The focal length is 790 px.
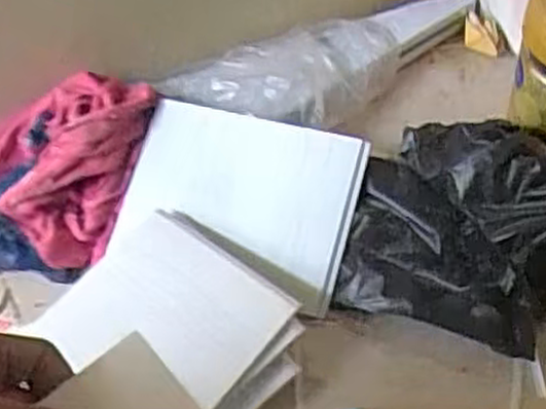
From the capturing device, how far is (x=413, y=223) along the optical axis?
2.357 feet

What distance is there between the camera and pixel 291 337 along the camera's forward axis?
0.65m

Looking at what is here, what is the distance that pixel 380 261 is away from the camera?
71.8 centimetres

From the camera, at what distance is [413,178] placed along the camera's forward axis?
0.73 metres

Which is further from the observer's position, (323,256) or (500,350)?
(323,256)

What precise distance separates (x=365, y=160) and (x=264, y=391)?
233mm

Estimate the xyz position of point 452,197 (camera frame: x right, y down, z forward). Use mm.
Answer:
(165, -6, 710)

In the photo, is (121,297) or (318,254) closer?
(121,297)

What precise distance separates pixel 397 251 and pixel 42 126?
1.131ft

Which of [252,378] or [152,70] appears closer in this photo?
[252,378]

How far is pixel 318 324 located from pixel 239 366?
0.08 meters

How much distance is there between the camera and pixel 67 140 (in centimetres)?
74.7

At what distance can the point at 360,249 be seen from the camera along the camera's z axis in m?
0.72

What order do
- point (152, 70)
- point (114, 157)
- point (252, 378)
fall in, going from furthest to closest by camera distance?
point (152, 70)
point (114, 157)
point (252, 378)

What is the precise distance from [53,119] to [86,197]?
77mm

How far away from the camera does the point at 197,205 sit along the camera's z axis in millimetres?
830

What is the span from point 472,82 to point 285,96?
0.27 meters

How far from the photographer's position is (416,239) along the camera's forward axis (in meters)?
0.72

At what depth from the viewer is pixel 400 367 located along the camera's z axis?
2.261 ft

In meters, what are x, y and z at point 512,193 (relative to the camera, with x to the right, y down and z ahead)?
(0.214, -0.009, 0.687)

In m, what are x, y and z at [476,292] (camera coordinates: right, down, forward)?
(0.181, 0.079, 0.691)

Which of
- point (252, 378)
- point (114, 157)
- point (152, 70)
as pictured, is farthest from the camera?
point (152, 70)

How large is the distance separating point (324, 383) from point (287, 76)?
30.6 centimetres
